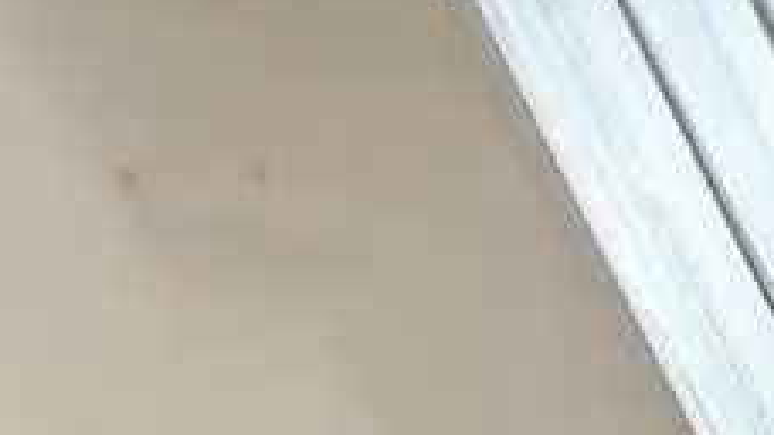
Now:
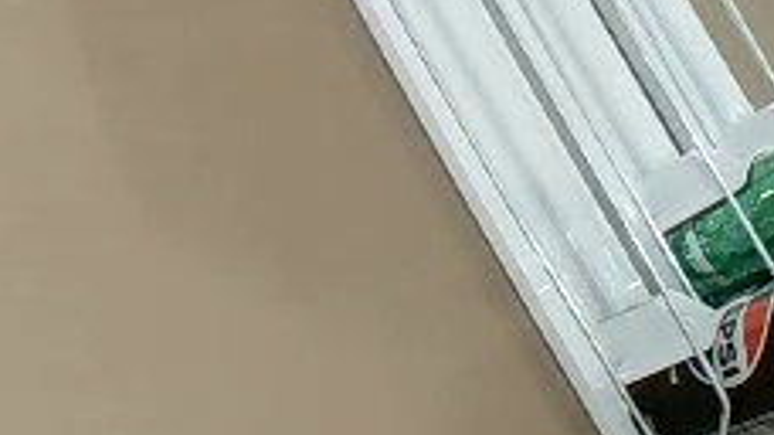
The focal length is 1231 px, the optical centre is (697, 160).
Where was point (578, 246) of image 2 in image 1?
[760, 391]
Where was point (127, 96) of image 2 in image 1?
[331, 300]
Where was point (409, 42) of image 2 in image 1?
[606, 208]
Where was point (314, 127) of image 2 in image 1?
[508, 303]
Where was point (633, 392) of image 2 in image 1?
out of view
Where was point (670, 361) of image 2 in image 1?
out of view
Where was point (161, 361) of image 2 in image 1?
out of view
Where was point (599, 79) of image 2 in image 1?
out of view
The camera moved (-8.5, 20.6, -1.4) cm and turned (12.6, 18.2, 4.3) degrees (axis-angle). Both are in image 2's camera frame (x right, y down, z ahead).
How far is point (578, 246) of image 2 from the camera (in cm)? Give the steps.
In image 1: (760, 391)
Lens distortion: small
Without the rotation = (760, 391) rotated by (-12.6, -18.2, -4.3) degrees = (380, 713)
Shift in y = 713 - 246 = 467 px
Pixels from centre = 713 - 160 = 553 px
Depth = (focal length * move down - pixels from centre * move ahead) / shift = (1231 * 20.6 - 553 * (-1.4)) / 467 = (25358.6 - (-774.2)) / 467 = 26132.8 / 467 = 56.0 cm
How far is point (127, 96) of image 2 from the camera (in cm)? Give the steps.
In image 1: (331, 300)
Lens distortion: too large to triangulate
Depth by eye: about 42.8 cm
